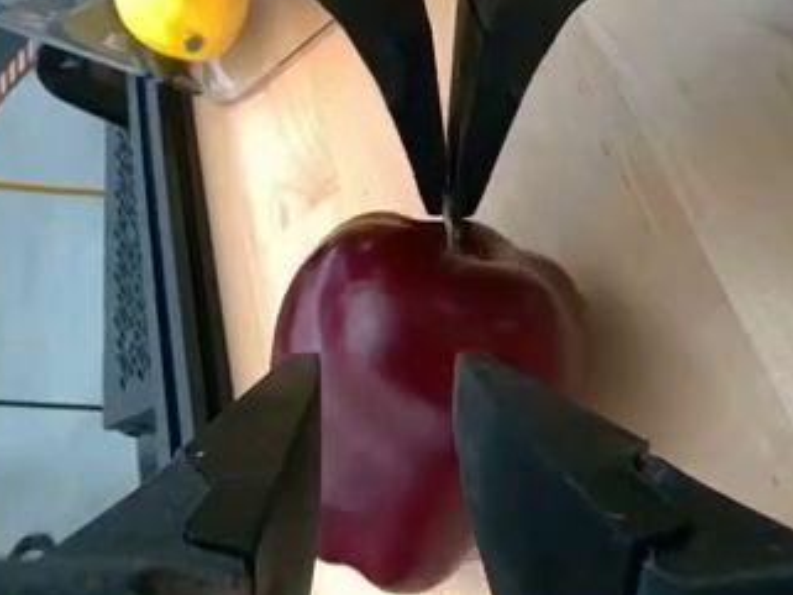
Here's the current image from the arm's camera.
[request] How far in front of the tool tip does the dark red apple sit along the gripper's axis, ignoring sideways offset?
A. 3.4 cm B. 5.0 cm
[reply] B.
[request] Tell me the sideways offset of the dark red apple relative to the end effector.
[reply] Right 0.6 cm
